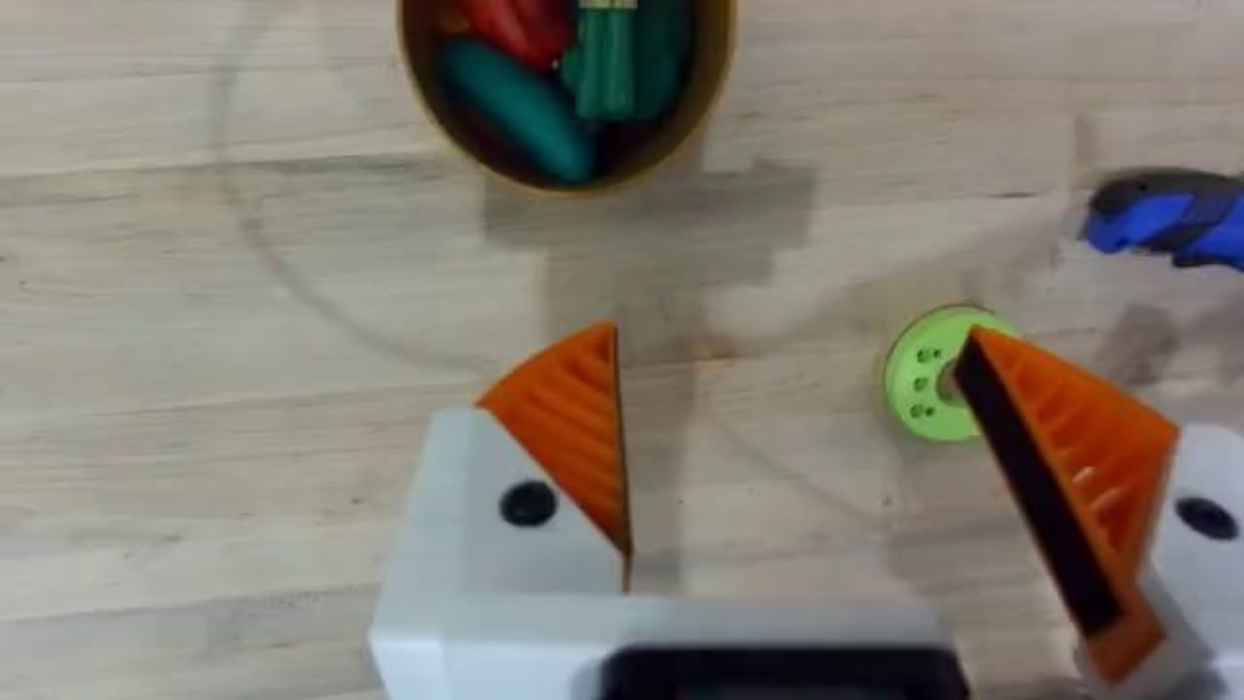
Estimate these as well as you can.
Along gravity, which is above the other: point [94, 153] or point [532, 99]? point [532, 99]
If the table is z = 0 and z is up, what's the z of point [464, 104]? approximately 6.5cm
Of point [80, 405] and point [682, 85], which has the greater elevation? point [682, 85]
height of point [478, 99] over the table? approximately 7.1cm
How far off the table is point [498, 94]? approximately 7.6cm
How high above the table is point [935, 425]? approximately 1.8cm
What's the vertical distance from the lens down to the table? approximately 41.2cm
